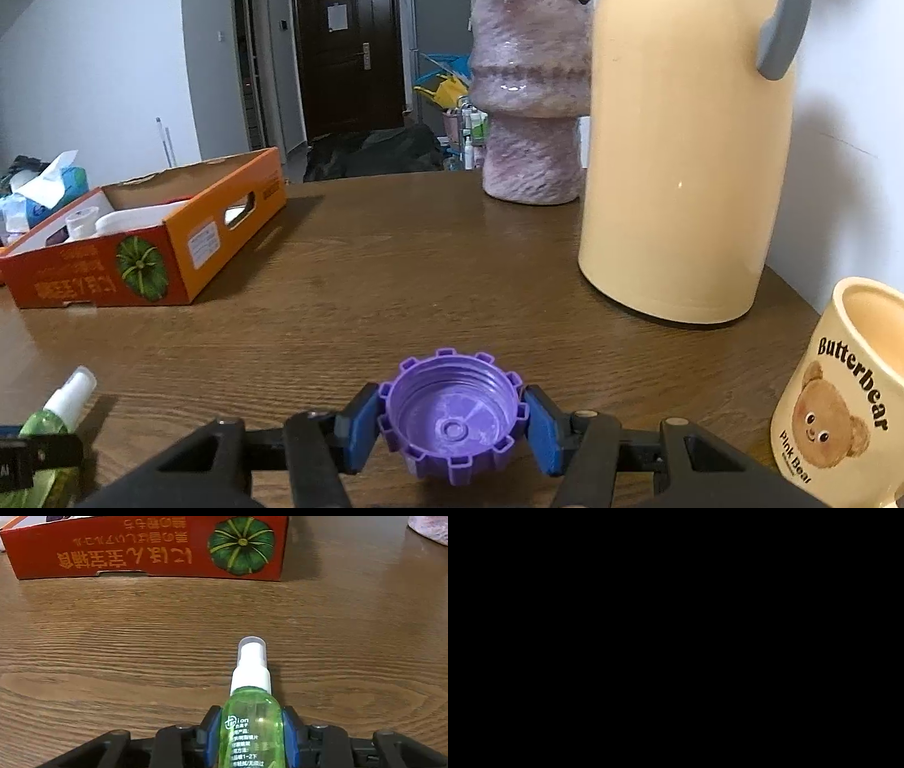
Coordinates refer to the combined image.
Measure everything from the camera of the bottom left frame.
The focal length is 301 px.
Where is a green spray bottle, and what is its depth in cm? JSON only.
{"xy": [253, 733], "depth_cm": 11.9}
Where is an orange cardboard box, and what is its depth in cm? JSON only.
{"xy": [150, 549], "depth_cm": 25.5}
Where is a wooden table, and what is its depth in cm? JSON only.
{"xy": [134, 645], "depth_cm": 21.1}
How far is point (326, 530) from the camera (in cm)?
38.3
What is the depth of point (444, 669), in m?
0.203
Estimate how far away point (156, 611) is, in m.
0.239
